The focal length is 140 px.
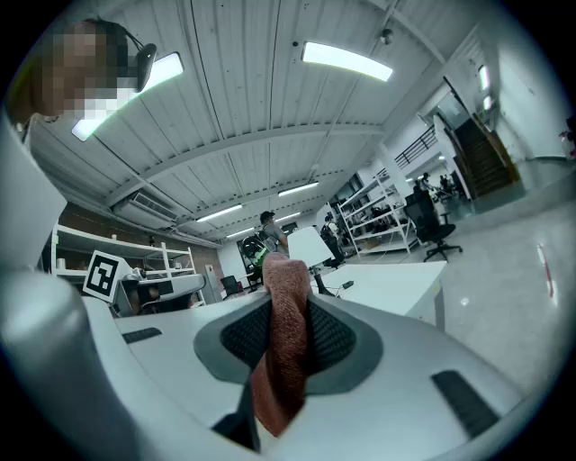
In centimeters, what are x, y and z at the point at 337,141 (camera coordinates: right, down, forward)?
(103.2, -189.1, 261.3)

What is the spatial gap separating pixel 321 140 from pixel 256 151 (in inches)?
52.42

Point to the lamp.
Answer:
(310, 246)

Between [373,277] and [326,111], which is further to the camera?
[326,111]

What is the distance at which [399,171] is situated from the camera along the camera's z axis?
2.453 meters

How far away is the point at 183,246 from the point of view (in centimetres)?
369.2

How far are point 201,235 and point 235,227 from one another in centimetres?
133.7

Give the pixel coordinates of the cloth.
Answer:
(283, 338)

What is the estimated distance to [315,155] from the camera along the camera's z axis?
292.0 cm

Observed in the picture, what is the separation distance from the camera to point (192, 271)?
2993 millimetres

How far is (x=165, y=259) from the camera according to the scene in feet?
6.692

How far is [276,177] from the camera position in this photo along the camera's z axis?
3.327m

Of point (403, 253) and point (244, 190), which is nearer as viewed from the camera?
point (403, 253)

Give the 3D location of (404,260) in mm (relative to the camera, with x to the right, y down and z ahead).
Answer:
(2208, 631, 2135)

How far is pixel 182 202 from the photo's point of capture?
2.659 m

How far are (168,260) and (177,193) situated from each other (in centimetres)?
181.6

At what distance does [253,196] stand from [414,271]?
12.011 feet

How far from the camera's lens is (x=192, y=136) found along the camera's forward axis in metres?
1.423

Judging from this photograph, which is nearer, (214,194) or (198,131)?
(198,131)
